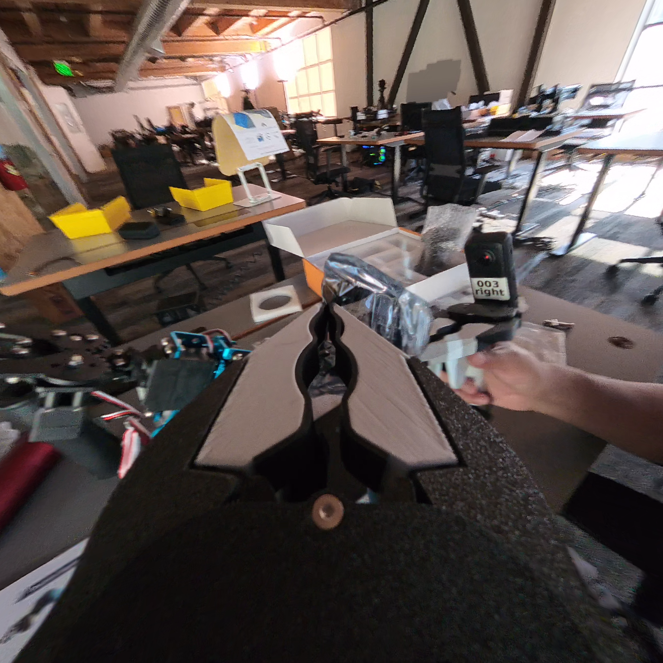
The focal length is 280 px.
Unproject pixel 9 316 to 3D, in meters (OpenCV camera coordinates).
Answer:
(-2.708, -0.129, 2.339)

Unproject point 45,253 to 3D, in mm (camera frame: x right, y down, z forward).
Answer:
(-1195, -326, 1163)

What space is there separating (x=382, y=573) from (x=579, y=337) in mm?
684

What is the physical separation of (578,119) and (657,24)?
2528mm

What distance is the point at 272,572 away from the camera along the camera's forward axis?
0.145 ft

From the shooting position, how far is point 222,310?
74.6 centimetres

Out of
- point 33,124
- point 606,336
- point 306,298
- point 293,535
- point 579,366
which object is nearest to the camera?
point 293,535

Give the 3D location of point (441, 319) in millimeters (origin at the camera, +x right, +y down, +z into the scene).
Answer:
(123, -13, 313)

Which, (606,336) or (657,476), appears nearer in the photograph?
(606,336)

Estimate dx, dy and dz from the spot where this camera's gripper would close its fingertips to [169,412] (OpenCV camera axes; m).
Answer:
(-0.135, 0.082, 0.078)

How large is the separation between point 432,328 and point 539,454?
26.4cm

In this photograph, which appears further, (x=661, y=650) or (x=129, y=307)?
(x=129, y=307)

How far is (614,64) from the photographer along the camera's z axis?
159.85 inches

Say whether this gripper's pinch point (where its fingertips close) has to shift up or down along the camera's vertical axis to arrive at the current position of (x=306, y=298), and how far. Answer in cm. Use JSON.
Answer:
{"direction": "up", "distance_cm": 7.4}

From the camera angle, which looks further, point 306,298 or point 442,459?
point 306,298

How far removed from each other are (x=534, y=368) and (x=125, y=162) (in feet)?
9.716

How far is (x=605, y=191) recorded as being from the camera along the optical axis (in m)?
3.223

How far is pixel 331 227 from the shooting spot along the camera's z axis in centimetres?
103.9

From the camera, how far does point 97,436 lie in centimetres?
38.6

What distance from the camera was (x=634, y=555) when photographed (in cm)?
31.8

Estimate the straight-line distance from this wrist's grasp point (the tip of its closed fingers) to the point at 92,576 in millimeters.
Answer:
126

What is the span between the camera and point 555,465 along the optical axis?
0.367 m

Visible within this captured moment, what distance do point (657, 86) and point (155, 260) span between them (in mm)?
6760

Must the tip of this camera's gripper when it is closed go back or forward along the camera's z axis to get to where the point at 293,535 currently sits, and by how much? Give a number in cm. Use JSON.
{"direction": "back", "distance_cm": 10.4}

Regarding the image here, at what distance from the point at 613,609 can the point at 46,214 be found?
15.193ft

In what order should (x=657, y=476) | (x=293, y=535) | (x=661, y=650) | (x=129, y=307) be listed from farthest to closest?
(x=129, y=307) → (x=657, y=476) → (x=661, y=650) → (x=293, y=535)

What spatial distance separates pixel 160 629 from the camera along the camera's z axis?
0.039 meters
